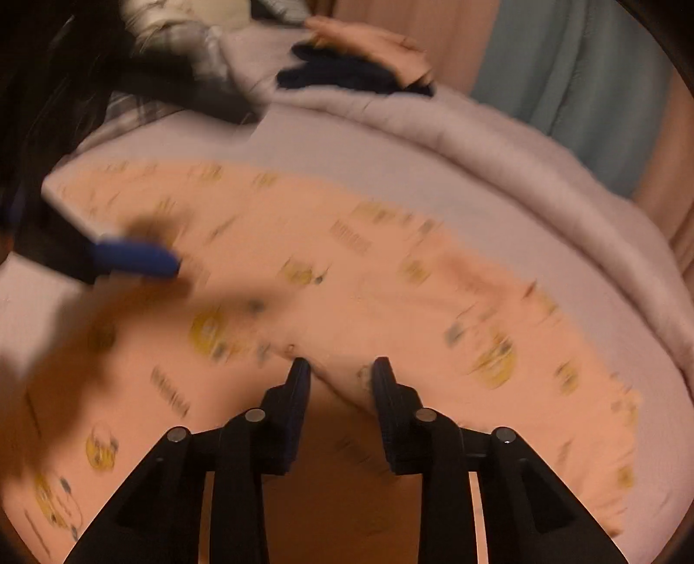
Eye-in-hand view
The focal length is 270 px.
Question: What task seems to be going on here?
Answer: Folding or straightening printed fabric

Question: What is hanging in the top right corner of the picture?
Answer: It looks like a curtain with blue-grey and pinkish-brown sections.

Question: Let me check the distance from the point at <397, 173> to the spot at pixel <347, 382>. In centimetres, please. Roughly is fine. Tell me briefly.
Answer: Around 27 centimetres, point to point.

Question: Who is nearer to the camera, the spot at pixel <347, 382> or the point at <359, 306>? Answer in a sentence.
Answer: The spot at pixel <347, 382> is nearer.

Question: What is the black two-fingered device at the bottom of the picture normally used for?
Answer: It is used for gripping and picking things up.

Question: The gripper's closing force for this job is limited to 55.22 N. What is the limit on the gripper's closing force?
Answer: The closing force is limited to 55.22 N.

